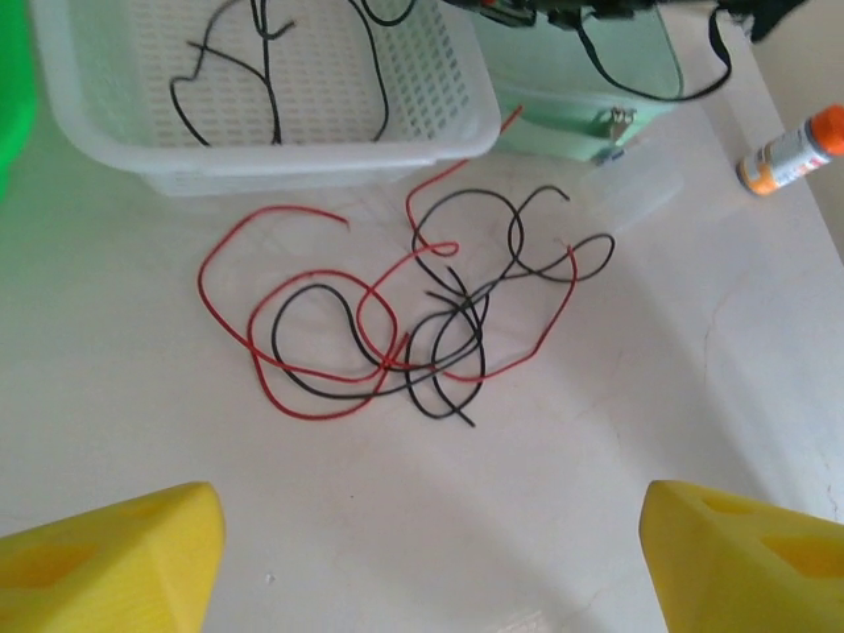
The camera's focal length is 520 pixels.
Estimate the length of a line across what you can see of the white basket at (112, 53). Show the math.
True size: about 26.3 cm
Edge pixels: (50, 97), (495, 97)
Size in the image = 495 - 50 = 445 px
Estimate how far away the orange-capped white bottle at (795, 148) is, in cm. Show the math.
True size: about 4.9 cm
Edge pixels: (787, 134), (808, 172)
Size in the image = sqrt((808 - 787)^2 + (172 - 134)^2) = 43 px
Distance from the camera = focal length * true size / size in the image = 520 * 4.9 / 43 = 59.3 cm
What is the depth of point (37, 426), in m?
0.296
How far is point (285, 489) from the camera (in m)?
0.336
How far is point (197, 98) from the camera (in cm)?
38.5
